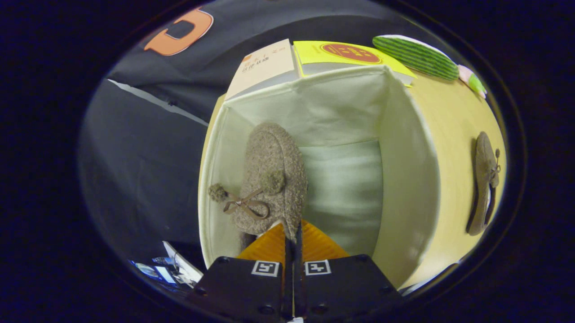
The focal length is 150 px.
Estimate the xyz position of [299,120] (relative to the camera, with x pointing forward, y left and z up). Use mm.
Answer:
(186, -9, 71)

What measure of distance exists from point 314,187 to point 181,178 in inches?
28.94

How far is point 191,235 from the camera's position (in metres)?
0.625

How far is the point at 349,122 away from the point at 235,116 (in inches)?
5.94

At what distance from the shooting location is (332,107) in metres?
0.153

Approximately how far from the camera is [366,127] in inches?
7.44

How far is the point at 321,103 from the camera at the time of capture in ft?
0.482

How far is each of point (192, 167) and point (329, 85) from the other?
82.3 cm

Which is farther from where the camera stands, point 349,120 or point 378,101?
point 349,120

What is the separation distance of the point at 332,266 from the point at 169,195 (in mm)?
848

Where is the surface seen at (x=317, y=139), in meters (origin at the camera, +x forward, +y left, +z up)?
(0.246, -0.043, 0.054)

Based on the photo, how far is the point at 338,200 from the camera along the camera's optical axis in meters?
0.239

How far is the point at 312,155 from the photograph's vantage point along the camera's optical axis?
27.7 cm

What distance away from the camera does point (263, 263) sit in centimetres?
6.5

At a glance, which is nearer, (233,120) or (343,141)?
(233,120)

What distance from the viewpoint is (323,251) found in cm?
8.4

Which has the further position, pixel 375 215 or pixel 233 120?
pixel 375 215
